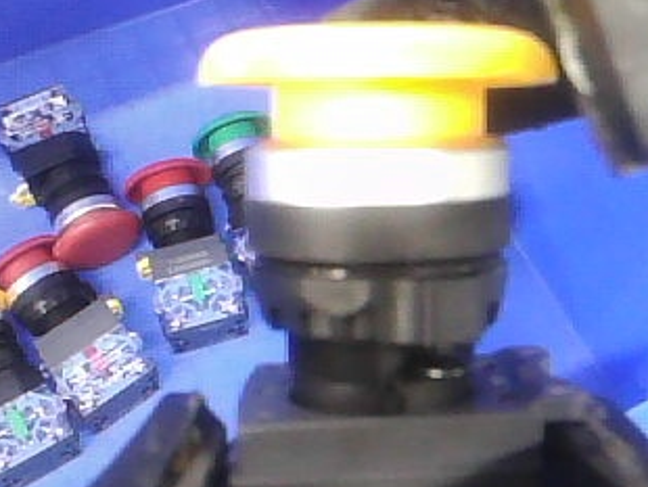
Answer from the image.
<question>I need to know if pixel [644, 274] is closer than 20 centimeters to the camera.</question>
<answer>no</answer>
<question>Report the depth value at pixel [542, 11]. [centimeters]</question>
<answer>~15.1 centimeters</answer>
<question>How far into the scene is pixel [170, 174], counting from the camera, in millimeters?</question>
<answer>~443 millimeters</answer>
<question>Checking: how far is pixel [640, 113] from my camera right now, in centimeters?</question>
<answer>~8.2 centimeters</answer>
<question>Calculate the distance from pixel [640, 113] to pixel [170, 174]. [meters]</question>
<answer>~0.373 meters</answer>
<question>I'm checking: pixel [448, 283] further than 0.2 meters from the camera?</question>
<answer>no</answer>
